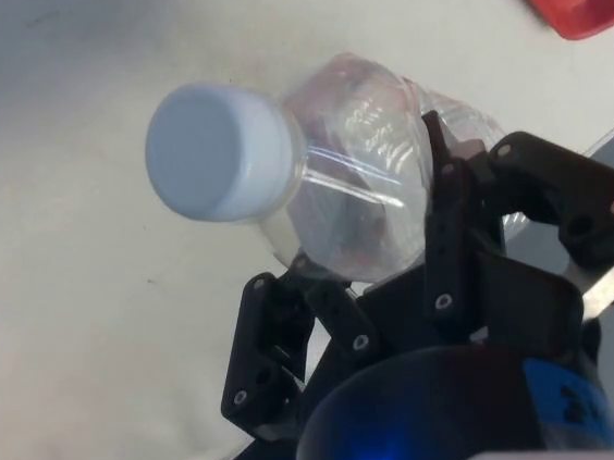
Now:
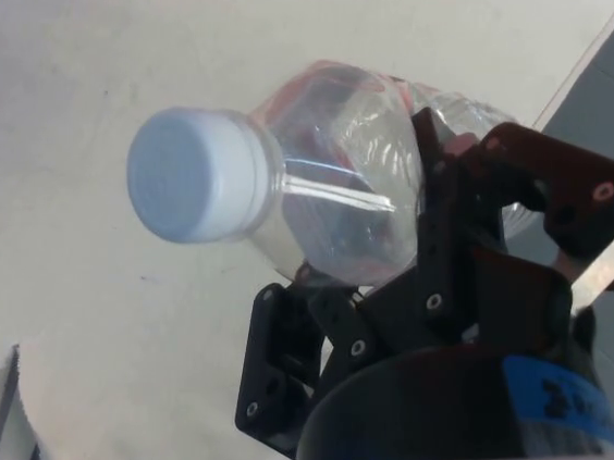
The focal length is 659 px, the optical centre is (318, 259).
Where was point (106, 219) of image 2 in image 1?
[141, 216]
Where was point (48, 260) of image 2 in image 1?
[60, 252]
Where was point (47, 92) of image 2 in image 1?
[142, 69]
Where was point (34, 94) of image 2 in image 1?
[127, 68]
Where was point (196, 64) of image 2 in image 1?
[306, 70]
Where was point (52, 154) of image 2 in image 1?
[117, 139]
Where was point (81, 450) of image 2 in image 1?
[7, 449]
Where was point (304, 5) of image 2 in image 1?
[431, 32]
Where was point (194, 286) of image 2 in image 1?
[196, 295]
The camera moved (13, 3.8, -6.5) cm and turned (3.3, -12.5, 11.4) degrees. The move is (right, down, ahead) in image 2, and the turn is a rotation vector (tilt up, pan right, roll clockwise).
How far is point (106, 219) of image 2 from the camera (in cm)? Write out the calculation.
Same point in image 1: (141, 216)
Lens distortion: small
With the camera's turn undone = (141, 216) rotated by (-3.3, 12.5, -11.4) degrees = (287, 275)
Parallax in x = 287 - 106 = 181 px
Pixels from centre = 287 - 318 = -31 px
Depth = (focal length * move right - pixels from centre * move ahead) / parallax = (659 * 13 - (-31) * (-6.5)) / 181 = (8567 - 201.5) / 181 = 8365.5 / 181 = 46.2 cm
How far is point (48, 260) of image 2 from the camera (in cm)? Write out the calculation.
Same point in image 1: (60, 252)
Lens distortion: small
With the camera's turn undone = (60, 252) rotated by (-3.3, 12.5, -11.4) degrees = (221, 324)
Parallax in x = 221 - 48 = 173 px
Pixels from centre = 221 - 318 = -97 px
Depth = (focal length * move right - pixels from centre * move ahead) / parallax = (659 * 13 - (-97) * (-6.5)) / 173 = (8567 - 630.5) / 173 = 7936.5 / 173 = 45.9 cm
